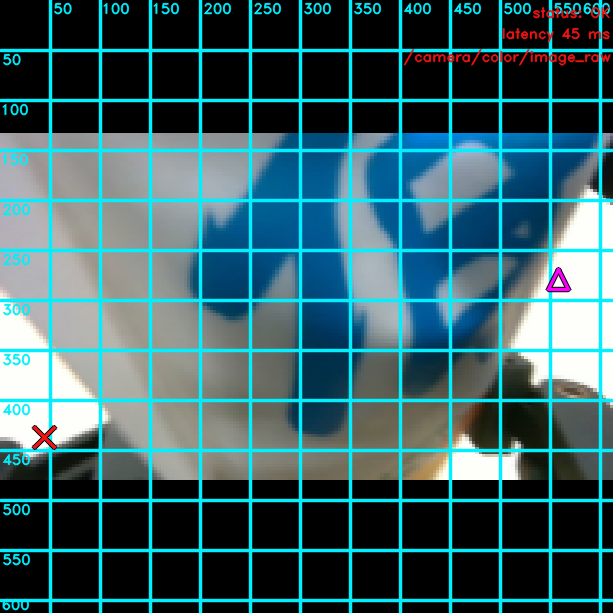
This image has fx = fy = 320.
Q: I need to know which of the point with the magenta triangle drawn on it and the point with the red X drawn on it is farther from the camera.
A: The point with the magenta triangle drawn on it, by depth.
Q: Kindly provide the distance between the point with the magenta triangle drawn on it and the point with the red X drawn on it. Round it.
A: They're about 30 centimeters apart.
